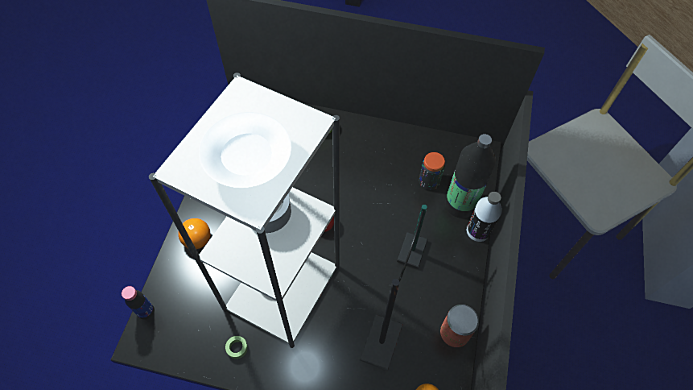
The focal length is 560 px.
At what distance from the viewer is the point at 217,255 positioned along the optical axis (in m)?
1.132

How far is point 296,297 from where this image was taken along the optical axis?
4.633 ft

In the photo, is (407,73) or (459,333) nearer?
(459,333)

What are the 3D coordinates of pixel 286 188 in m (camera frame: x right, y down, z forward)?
(-0.091, -0.011, 0.854)

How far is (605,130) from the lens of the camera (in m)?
2.177

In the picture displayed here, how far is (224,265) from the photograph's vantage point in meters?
1.122

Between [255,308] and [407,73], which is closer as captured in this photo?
[255,308]

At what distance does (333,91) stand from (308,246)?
667 millimetres

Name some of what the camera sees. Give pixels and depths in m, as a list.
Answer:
- jar [431,171]: 1.505 m
- bottle [484,217]: 1.400 m

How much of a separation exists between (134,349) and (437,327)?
74.4 centimetres

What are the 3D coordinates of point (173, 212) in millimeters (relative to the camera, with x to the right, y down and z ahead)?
(-296, 30, 954)

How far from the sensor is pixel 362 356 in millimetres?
1338

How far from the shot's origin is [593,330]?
2242mm

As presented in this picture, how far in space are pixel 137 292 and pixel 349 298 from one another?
514 mm

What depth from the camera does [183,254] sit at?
1483mm

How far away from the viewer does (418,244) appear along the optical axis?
58.59 inches

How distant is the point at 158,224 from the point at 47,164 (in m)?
0.651

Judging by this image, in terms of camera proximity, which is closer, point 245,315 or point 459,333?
point 459,333
